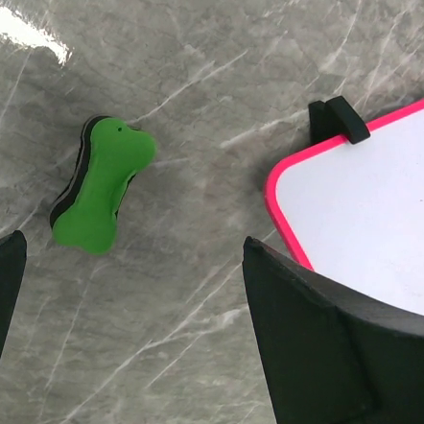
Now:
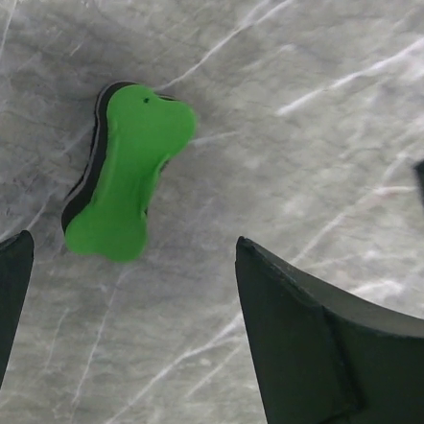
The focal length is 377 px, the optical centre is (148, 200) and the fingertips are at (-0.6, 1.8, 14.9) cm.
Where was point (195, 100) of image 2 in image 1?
[157, 132]
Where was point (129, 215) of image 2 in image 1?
[103, 215]
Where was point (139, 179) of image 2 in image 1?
[112, 188]
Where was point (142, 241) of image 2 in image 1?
[113, 238]
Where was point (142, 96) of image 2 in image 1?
[117, 126]
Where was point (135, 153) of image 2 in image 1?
[110, 167]
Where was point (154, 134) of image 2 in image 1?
[124, 154]
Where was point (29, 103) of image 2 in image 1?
[32, 127]
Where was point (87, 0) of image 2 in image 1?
[80, 57]
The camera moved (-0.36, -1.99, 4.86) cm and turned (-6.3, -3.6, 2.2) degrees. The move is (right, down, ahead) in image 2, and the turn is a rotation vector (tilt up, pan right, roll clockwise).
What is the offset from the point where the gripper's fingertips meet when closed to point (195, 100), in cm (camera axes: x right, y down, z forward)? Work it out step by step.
Same point in image 1: (157, 132)
Lens distortion: small
Corrected for the turn = (157, 132) rotated by (6.3, 3.6, -2.2) degrees = (178, 87)
Disparity in x = 178 - 195 = -17 px
Pixels from centre = 178 - 148 = 30 px
Depth = (focal length · move right - pixels from centre · move ahead) / disparity = (377 · (-0.36) - 30 · 4.86) / (-17) = (-135.72 - 145.8) / (-17) = -281.52 / (-17) = 16.6 cm
Right of the camera = (x - centre x) · depth / focal length = (195 - 148) · 16.6 / 377 = 2.1 cm
Down from the camera = (y - centre y) · depth / focal length = (100 - 200) · 16.6 / 377 = -4.4 cm
Offset = (right, down, depth) - fingertips = (2.1, -4.4, 16.6) - (-0.6, 1.8, 14.9) = (2.7, -6.2, 1.7) cm
If I closed now, would that point be between the fingertips? no
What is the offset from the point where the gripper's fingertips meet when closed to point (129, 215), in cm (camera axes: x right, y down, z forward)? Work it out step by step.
Same point in image 1: (103, 215)
Lens distortion: small
Corrected for the turn = (103, 215) rotated by (6.3, 3.6, -2.2) degrees = (127, 175)
Disparity in y = 175 - 215 = -40 px
Pixels from centre = 175 - 200 = -25 px
Depth = (focal length · move down - pixels from centre · move ahead) / disparity = (377 · (-1.99) - (-25) · 4.86) / (-40) = (-750.23 - (-121.5)) / (-40) = -628.73 / (-40) = 15.7 cm
Right of the camera = (x - centre x) · depth / focal length = (129 - 148) · 15.7 / 377 = -0.8 cm
Down from the camera = (y - centre y) · depth / focal length = (215 - 200) · 15.7 / 377 = 0.6 cm
Offset = (right, down, depth) - fingertips = (-0.8, 0.6, 15.7) - (-0.6, 1.8, 14.9) = (-0.2, -1.2, 0.8) cm
If I closed now, would that point be between the fingertips? maybe
